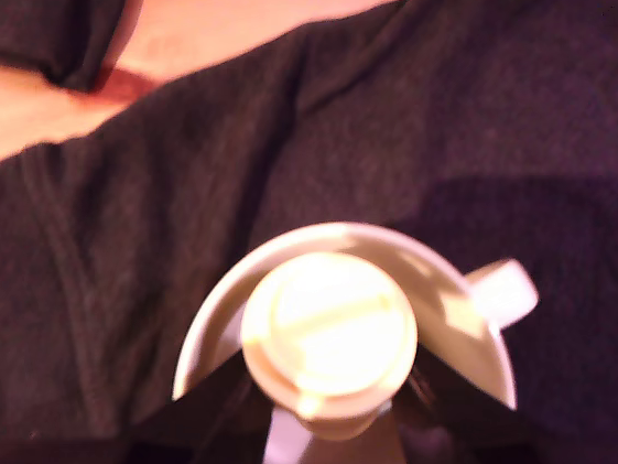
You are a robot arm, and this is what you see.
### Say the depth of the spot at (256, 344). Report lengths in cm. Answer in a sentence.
The z-distance from the camera to the spot at (256, 344) is 9.6 centimeters.

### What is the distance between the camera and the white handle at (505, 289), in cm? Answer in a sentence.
The camera is separated from the white handle at (505, 289) by 14.2 centimeters.

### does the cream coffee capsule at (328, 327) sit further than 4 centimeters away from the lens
yes

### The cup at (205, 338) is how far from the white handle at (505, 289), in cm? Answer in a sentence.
Going straight from the white handle at (505, 289) to the cup at (205, 338) covers 8.4 centimeters.

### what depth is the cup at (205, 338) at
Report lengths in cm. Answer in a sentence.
Looking through the camera, the cup at (205, 338) is about 12.1 centimeters away.

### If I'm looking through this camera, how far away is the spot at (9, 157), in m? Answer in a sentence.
The spot at (9, 157) has a depth from the camera of 0.185 meters.

